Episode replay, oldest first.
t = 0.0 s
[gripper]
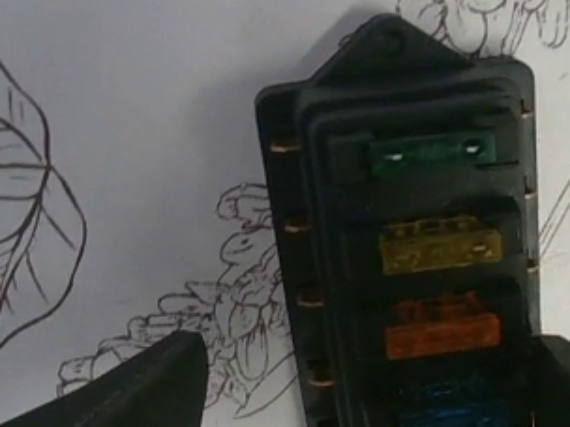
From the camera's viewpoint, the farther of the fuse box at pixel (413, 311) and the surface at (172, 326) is the surface at (172, 326).
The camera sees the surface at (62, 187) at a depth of 0.147 metres.
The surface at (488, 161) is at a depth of 0.116 metres.
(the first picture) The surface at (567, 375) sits 0.117 metres from the camera.
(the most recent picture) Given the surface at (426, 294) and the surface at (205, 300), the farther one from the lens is the surface at (205, 300).
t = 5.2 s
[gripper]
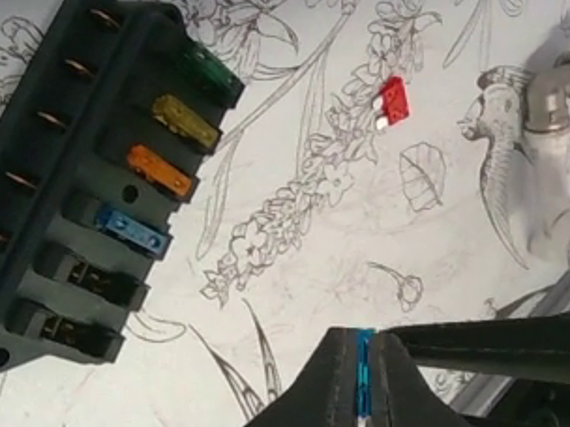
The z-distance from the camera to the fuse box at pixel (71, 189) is 0.189 metres.
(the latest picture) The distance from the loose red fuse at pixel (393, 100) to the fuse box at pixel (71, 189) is 0.170 metres.
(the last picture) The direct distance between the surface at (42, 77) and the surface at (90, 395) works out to 0.101 metres.
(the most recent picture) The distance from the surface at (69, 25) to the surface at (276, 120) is 0.091 metres.
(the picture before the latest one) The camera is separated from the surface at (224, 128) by 0.144 metres.
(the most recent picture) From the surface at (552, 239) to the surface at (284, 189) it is 0.198 metres.
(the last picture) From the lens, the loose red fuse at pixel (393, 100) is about 0.320 metres away.
